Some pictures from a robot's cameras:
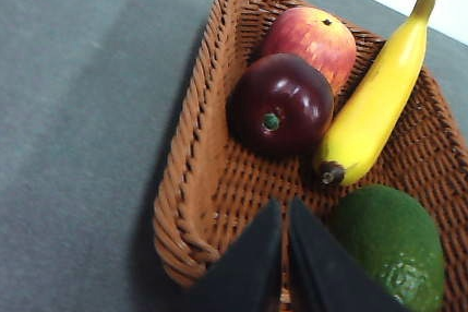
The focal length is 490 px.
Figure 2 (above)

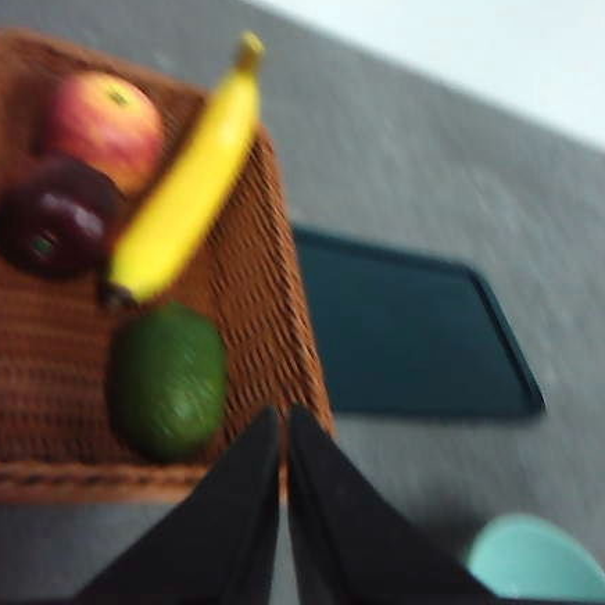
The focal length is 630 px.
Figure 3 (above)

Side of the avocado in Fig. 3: left.
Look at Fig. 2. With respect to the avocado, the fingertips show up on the left side of the frame.
